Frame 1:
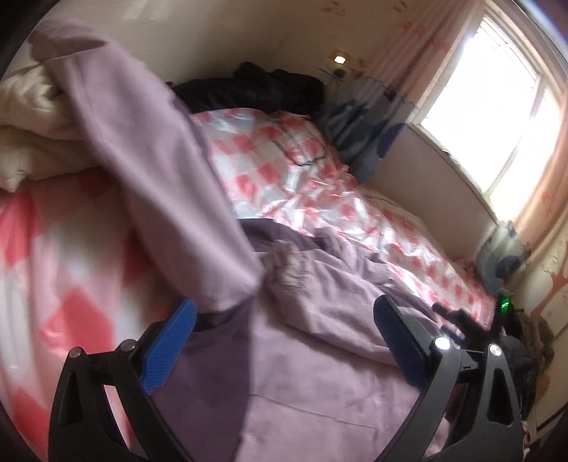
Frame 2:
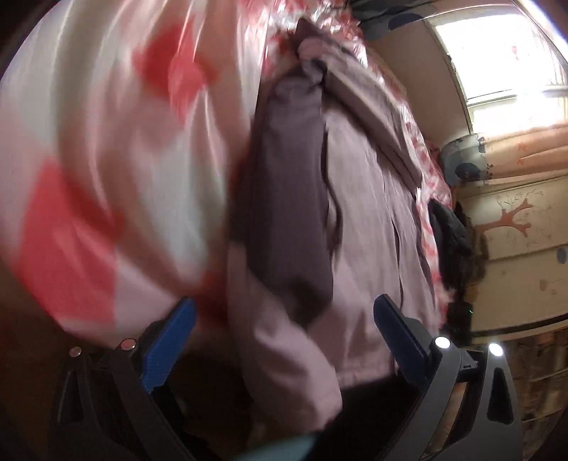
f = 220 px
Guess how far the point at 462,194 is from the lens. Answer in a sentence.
The point at 462,194 is at a depth of 1423 mm.
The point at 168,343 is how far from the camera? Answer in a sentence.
The image puts the point at 168,343 at a depth of 79 mm.
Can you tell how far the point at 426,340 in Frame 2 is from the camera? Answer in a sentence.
The image puts the point at 426,340 in Frame 2 at a depth of 69 mm.
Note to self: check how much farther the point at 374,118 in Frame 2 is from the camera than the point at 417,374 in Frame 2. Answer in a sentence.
Subtracting the depth of the point at 417,374 in Frame 2 from that of the point at 374,118 in Frame 2 gives 255 mm.
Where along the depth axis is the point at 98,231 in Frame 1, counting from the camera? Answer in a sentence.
Relative to the camera, the point at 98,231 in Frame 1 sits at a depth of 136 mm.
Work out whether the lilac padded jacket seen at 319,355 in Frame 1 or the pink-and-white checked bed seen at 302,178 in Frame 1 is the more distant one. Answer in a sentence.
When the lilac padded jacket seen at 319,355 in Frame 1 and the pink-and-white checked bed seen at 302,178 in Frame 1 are compared by camera distance, the farther is the pink-and-white checked bed.
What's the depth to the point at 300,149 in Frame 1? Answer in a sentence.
The image puts the point at 300,149 in Frame 1 at a depth of 652 mm.
